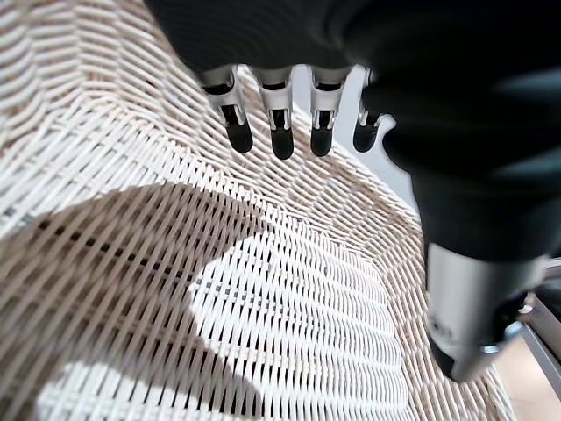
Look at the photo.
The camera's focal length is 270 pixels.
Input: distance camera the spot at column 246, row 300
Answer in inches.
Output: 7.0 inches
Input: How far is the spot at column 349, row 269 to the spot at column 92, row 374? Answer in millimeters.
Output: 211 millimeters
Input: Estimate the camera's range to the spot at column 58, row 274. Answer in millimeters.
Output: 118 millimeters
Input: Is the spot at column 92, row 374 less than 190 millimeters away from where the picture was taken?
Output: yes
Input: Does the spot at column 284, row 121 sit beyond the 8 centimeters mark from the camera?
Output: yes
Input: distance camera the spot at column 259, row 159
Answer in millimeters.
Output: 221 millimeters
